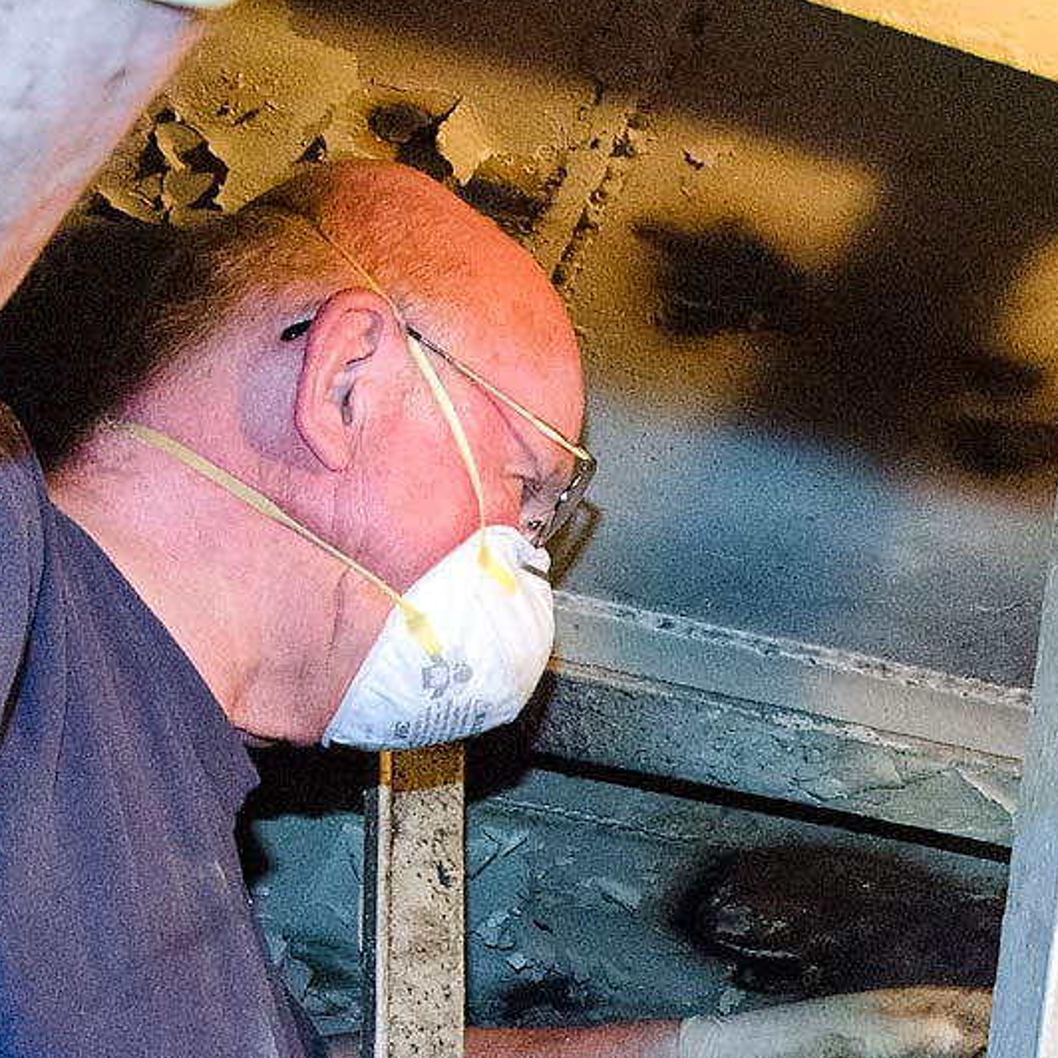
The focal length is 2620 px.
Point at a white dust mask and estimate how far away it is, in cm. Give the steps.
Position in the image: (426, 627)
Endpoints: (108, 420), (529, 695)
Size in pixels = sqrt((529 - 108)**2 + (695 - 420)**2) = 503 px
Actual size ~ 23.7 cm
Distance from the camera = focal length * actual size / size in pixels = 2620 * 23.7 / 503 = 123.4 cm
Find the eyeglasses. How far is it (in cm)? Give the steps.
Position in the image: (579, 456)
Endpoints: (301, 321), (579, 500)
Size in pixels = sqrt((579 - 301)**2 + (500 - 321)**2) = 331 px
Actual size ~ 16.4 cm
Distance from the camera = focal length * actual size / size in pixels = 2620 * 16.4 / 331 = 129.8 cm
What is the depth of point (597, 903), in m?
1.79
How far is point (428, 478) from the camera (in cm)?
121.6
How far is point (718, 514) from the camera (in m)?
1.47
